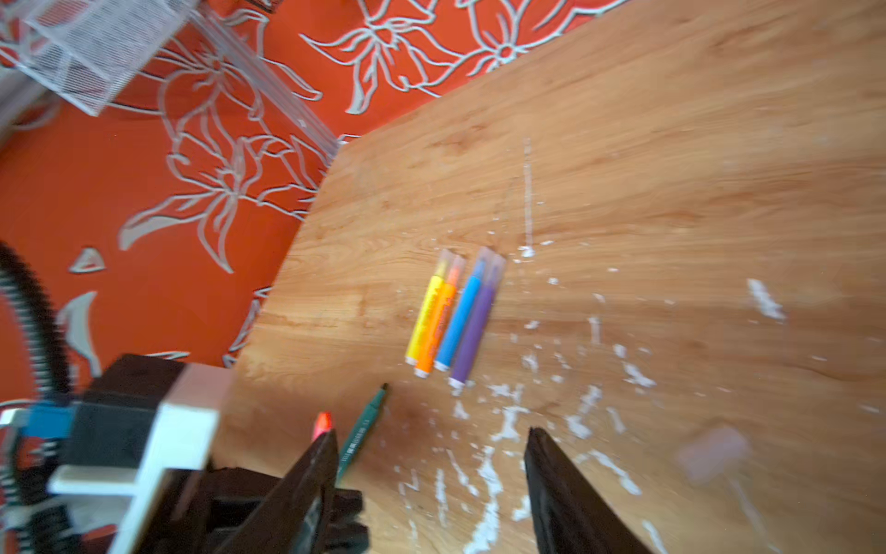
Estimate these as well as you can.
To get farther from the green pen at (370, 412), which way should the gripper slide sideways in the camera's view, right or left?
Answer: right
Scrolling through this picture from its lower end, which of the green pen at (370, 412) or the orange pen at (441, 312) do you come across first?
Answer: the green pen
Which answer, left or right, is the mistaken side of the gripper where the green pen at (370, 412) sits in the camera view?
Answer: right
